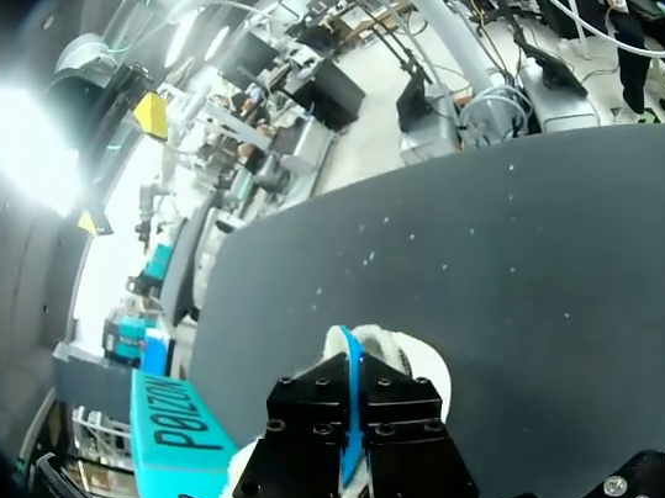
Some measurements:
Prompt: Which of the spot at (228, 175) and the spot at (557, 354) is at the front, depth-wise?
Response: the spot at (557, 354)

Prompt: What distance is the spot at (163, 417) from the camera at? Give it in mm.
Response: around 287 mm

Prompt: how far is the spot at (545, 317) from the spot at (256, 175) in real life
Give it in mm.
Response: around 2431 mm

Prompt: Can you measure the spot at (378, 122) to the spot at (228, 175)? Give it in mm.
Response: around 2624 mm

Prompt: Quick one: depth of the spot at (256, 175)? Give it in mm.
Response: around 2280 mm

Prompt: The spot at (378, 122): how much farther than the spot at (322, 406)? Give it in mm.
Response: around 1679 mm

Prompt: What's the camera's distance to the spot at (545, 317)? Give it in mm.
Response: around 113 mm

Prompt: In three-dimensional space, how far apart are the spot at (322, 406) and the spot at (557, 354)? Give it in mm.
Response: around 135 mm

